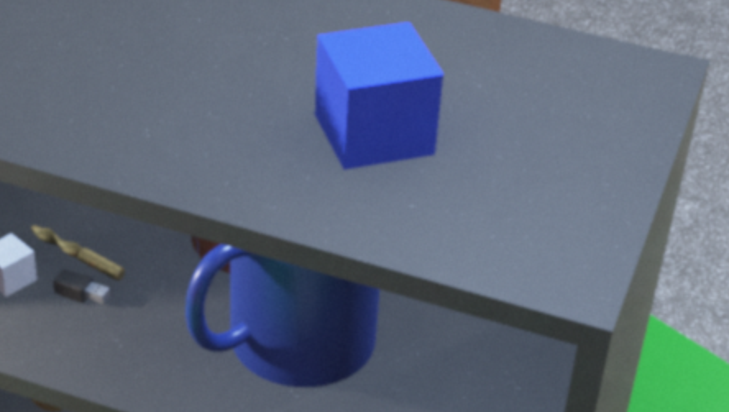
how far is it the plug located at (79, 288) to the cube located at (378, 96)
(in cm)
Answer:
25.0 cm.
how far is it the point at (77, 291) to the point at (389, 33)
(in cm)
Answer:
25.4 cm.
how far is it the point at (427, 373) to the point at (286, 82)
(in cm)
Answer:
18.3 cm.
how far is it the point at (304, 297) to the point at (99, 224)
(in cm)
Answer:
19.8 cm.
i need the depth for the point at (99, 224)
(in cm)
Answer:
93.8 cm.
What is the depth value of the point at (304, 297)? (in cm)
Answer:
79.6 cm.
